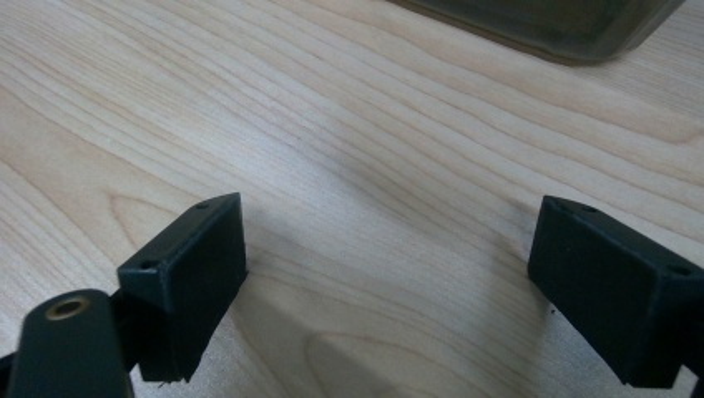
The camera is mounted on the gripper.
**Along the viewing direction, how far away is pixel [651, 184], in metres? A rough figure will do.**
0.11 metres

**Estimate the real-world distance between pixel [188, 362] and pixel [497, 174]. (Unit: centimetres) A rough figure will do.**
10 centimetres

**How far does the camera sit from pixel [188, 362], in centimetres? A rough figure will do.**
7 centimetres

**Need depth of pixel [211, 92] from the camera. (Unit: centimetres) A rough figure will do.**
13 centimetres

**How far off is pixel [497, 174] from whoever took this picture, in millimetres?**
115 millimetres

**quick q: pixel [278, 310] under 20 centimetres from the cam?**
yes

